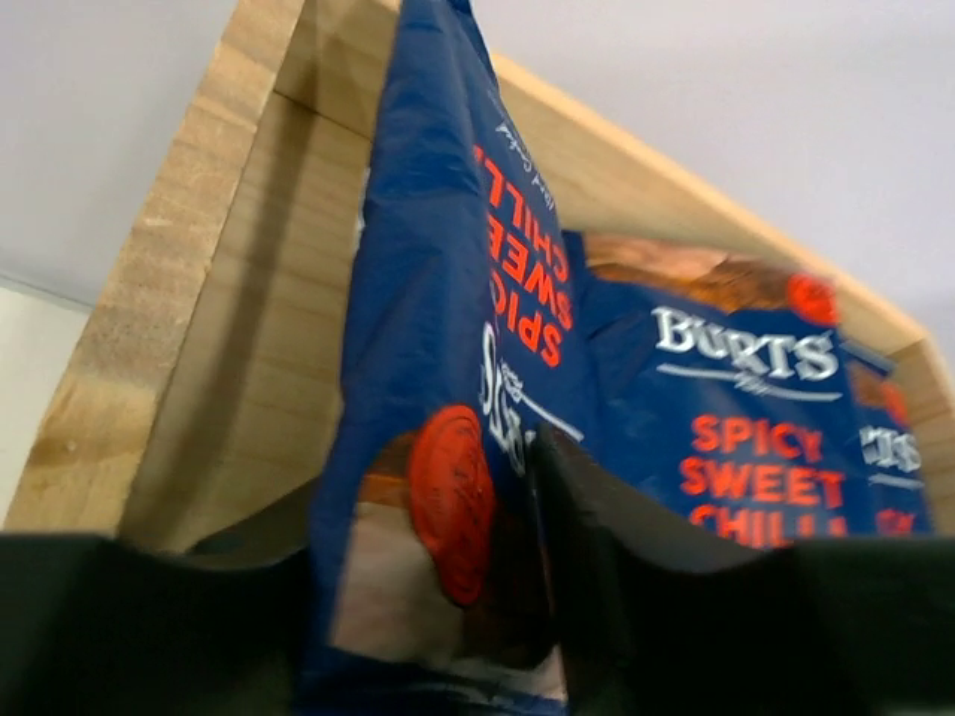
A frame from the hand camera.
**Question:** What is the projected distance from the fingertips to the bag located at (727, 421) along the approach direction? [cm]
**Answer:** about 4.3 centimetres

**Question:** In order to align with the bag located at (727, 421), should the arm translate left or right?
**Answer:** right

